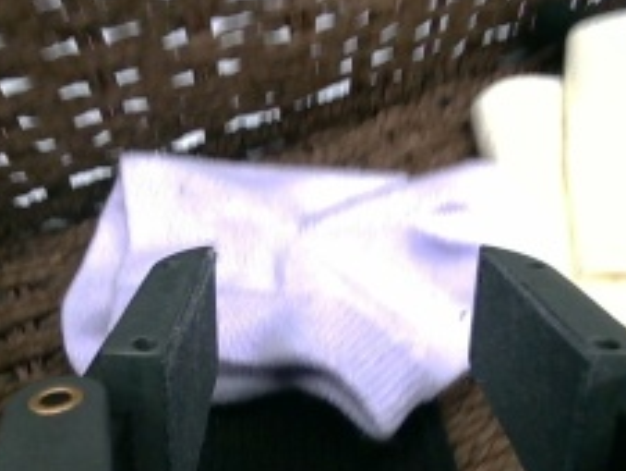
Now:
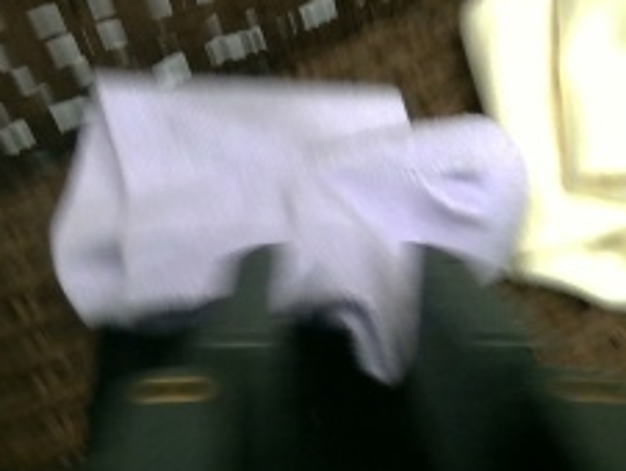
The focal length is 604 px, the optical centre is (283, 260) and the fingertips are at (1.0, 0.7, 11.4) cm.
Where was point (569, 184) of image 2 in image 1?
[577, 273]
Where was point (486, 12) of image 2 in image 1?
[496, 101]
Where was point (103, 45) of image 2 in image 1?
[128, 121]
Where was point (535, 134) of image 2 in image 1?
[544, 222]
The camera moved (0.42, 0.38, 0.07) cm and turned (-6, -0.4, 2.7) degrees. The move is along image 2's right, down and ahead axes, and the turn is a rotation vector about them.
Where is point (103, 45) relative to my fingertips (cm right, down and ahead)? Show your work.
Same point in image 1: (128, 121)
Lens distortion: small
Without the rotation = (128, 121) rotated by (6, 0.4, -2.7) degrees = (120, 61)
Disparity in x = 120 − 103 = 17 px
Pixels from centre = 120 − 283 = -163 px
Depth = (focal length × move right − pixels from centre × move ahead) / disparity = (604 × 0.42 − (-163) × 0.07) / 17 = (253.68 − (-11.41)) / 17 = 265.09 / 17 = 15.6 cm
Right of the camera = (x − centre x) × depth / focal length = (103 − 283) × 15.6 / 604 = -4.6 cm
Down from the camera = (y − centre y) × depth / focal length = (45 − 260) × 15.6 / 604 = -5.6 cm
From the fingertips = (right, down, depth) − fingertips = (-4.6, -5.6, 15.6) − (1.0, 0.7, 11.4) = (-5.6, -6.3, 4.2) cm
Would closing now pinch that exact spot? no
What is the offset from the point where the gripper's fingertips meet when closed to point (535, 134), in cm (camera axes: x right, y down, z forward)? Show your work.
Same point in image 1: (544, 222)
Lens distortion: small
Without the rotation = (544, 222) rotated by (6, 0.4, -2.7) degrees = (549, 145)
Disparity in x = 549 − 535 = 14 px
Pixels from centre = 549 − 283 = 266 px
Depth = (focal length × move right − pixels from centre × move ahead) / disparity = (604 × 0.42 − 266 × 0.07) / 14 = (253.68 − 18.62) / 14 = 235.06 / 14 = 16.8 cm
Right of the camera = (x − centre x) × depth / focal length = (535 − 283) × 16.8 / 604 = 7.0 cm
Down from the camera = (y − centre y) × depth / focal length = (134 − 260) × 16.8 / 604 = -3.5 cm
From the fingertips = (right, down, depth) − fingertips = (7.0, -3.5, 16.8) − (1.0, 0.7, 11.4) = (6.0, -4.2, 5.4) cm
Would closing now pinch that exact spot? no
